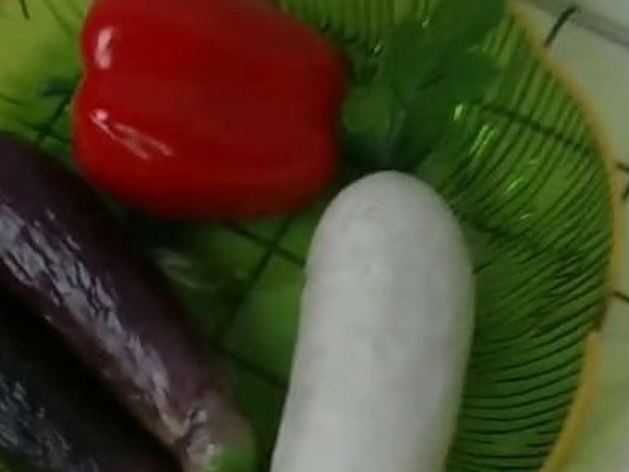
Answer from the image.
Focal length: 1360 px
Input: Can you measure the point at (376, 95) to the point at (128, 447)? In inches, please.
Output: 5.1
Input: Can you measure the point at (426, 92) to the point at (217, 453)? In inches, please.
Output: 4.9
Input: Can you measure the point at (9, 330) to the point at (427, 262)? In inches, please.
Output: 5.1
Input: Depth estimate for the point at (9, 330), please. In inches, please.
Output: 16.1
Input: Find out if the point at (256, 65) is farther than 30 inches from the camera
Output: No.
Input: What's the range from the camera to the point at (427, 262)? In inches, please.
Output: 14.8
